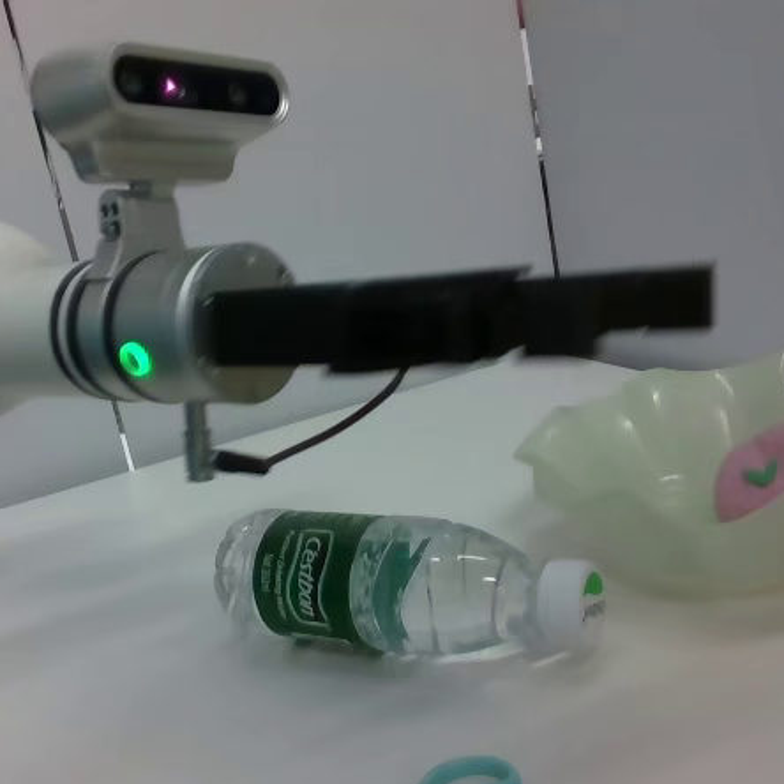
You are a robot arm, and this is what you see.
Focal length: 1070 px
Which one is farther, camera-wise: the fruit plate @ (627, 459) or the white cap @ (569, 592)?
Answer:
fruit plate
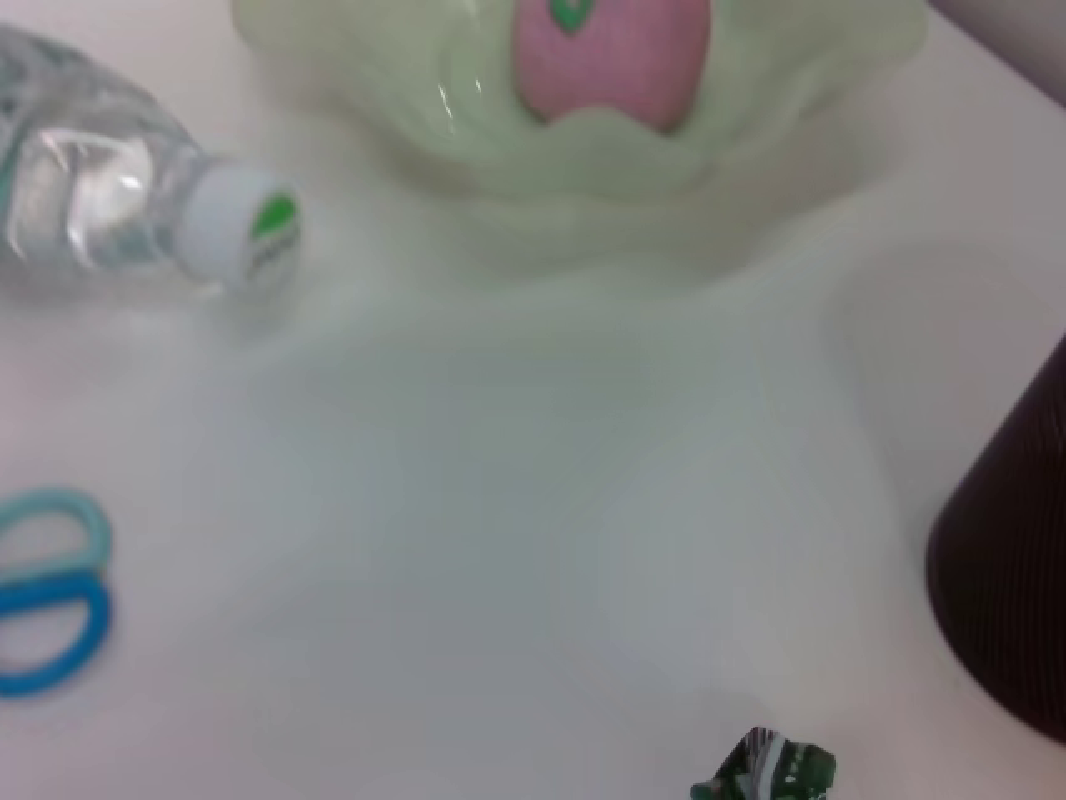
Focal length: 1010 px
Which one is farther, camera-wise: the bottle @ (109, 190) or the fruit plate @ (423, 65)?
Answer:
fruit plate
